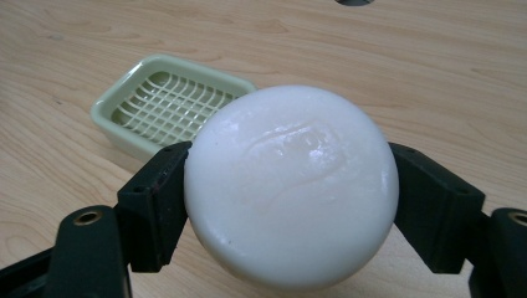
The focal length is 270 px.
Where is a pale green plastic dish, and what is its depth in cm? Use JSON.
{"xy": [151, 113], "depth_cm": 22.1}
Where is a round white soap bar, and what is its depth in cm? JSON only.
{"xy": [291, 183], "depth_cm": 7.7}
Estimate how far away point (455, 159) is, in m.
0.185
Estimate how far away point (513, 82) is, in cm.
21.6
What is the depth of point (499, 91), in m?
0.213
